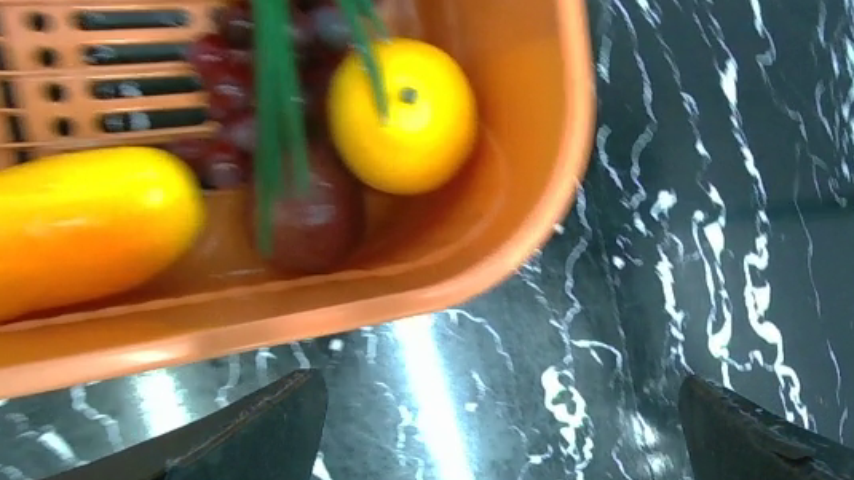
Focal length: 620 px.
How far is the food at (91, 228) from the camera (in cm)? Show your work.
Physical size ≈ 5.9 cm
Opposite edges: (74, 153), (107, 294)
Apparent size = √((107 − 74)² + (294 − 153)²) = 145 px
Distance from the camera = focal length × physical size ÷ apparent size = 620 × 5.9 ÷ 145 = 25.2 cm
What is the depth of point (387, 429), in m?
0.370
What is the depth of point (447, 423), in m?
0.383
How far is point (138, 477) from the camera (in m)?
0.080
